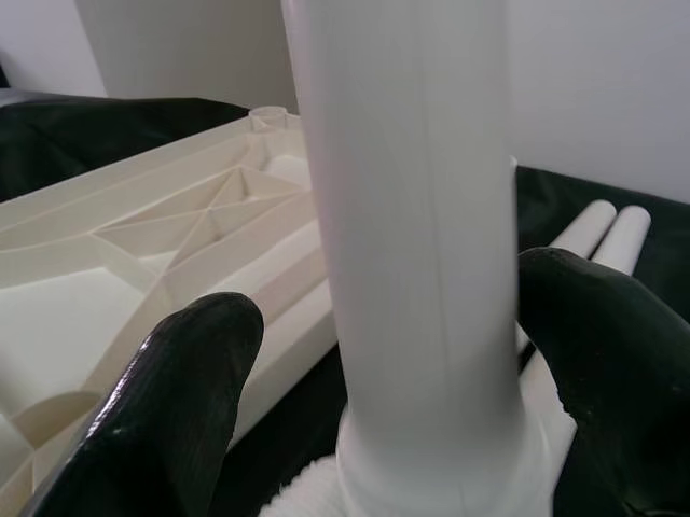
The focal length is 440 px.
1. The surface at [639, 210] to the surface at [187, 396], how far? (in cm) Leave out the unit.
47.1
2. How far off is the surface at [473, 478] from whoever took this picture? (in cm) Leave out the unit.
8.9
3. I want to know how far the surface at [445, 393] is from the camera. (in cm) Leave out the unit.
8.1
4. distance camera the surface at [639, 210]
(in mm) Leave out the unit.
418
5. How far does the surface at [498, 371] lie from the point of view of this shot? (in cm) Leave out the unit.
8.5
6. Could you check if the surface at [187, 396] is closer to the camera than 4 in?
Yes.
